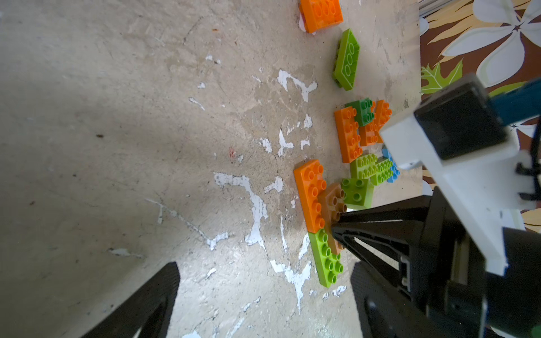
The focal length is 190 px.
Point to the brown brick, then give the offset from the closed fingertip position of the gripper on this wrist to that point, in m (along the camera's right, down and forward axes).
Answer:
[334,202], offset (0.068, -0.015, 0.102)

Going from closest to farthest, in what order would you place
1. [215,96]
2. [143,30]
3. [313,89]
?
[143,30]
[215,96]
[313,89]

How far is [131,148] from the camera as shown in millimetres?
101

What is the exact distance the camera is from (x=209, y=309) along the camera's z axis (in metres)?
0.128

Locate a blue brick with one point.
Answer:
(393, 169)

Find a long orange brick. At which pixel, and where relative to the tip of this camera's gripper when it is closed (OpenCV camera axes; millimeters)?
(310, 193), offset (41, -26, 89)

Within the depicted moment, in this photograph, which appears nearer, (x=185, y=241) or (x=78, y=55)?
(x=78, y=55)

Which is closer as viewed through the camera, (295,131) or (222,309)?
(222,309)

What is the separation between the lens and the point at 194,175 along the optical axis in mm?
122

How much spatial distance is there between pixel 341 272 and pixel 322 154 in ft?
0.419

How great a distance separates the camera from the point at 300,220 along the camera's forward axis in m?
0.190

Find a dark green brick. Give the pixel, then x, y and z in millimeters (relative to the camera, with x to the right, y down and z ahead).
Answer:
(365,112), at (129, -66, 251)

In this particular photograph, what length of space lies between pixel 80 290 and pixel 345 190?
23.6 centimetres

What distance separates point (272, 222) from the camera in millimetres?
166

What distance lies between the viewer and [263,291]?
158 millimetres

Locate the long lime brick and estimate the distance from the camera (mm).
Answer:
(326, 260), 204 mm

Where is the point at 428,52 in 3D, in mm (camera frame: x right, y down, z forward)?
(514, -341, 606)

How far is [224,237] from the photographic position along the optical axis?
5.35 inches

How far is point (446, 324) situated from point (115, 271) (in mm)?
175

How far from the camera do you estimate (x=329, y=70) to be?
229mm

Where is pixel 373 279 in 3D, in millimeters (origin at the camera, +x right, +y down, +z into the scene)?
(45, 45, 80)

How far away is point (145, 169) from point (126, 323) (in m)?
0.067
